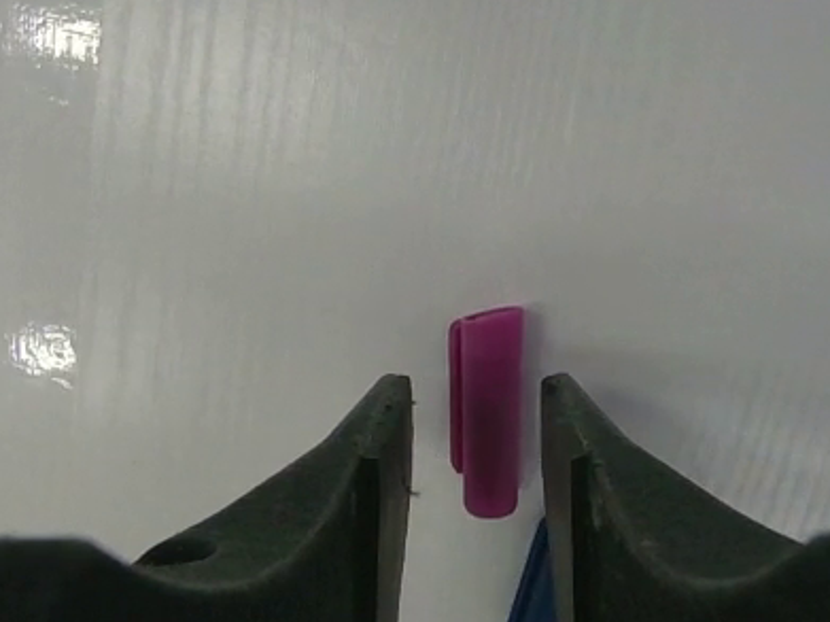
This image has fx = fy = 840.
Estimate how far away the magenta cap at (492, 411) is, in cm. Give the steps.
Actual size ≈ 1.4 cm
Opposite edges: (451, 411), (521, 411)
Size in pixels = 521 - 451 = 70 px
Distance from the camera = focal length · actual size / size in pixels = 840 · 1.4 / 70 = 16.8 cm
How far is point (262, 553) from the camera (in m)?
0.07
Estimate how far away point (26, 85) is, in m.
0.17
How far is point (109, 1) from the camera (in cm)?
15.9
